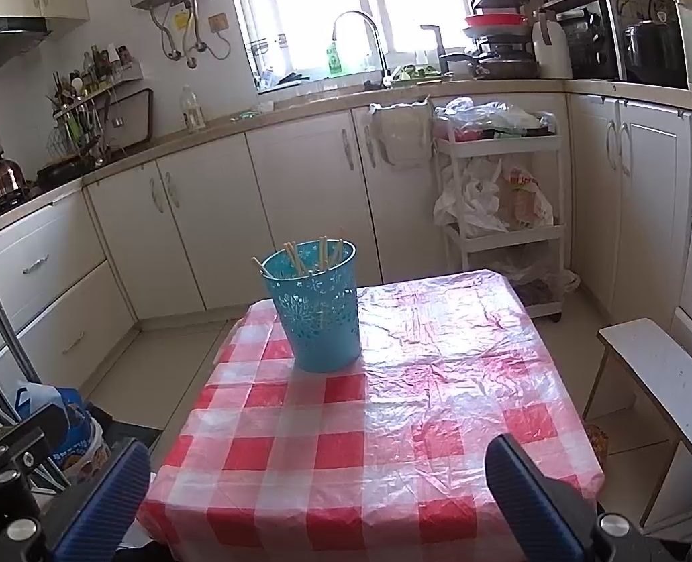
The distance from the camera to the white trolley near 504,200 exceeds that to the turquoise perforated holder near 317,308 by 696 millimeters.
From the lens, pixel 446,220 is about 1253 millimeters away.
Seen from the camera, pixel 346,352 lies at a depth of 579 millimeters.
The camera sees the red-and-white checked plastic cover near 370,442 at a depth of 443 millimeters.
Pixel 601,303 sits 1178 millimeters from the camera.
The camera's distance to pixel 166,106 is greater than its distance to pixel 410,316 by 1115 millimeters.
